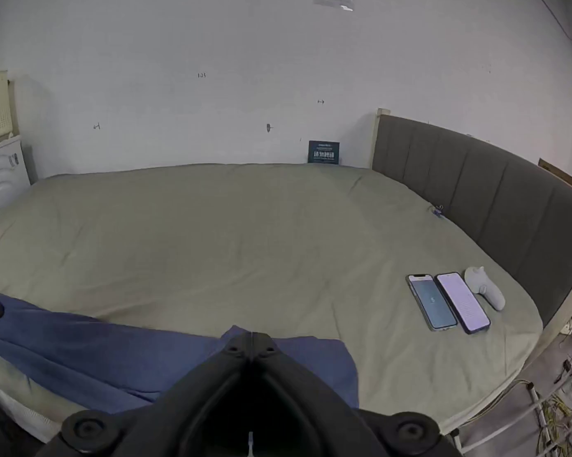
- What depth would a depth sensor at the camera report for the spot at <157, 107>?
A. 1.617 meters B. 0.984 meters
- B
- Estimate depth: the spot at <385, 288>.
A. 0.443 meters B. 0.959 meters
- A
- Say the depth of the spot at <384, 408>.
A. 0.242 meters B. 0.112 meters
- A
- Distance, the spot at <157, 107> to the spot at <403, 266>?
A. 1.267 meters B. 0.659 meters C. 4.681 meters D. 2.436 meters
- A
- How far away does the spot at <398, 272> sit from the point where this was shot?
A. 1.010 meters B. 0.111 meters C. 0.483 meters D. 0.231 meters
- C
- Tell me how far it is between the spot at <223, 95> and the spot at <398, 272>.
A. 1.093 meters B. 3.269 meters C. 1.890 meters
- A
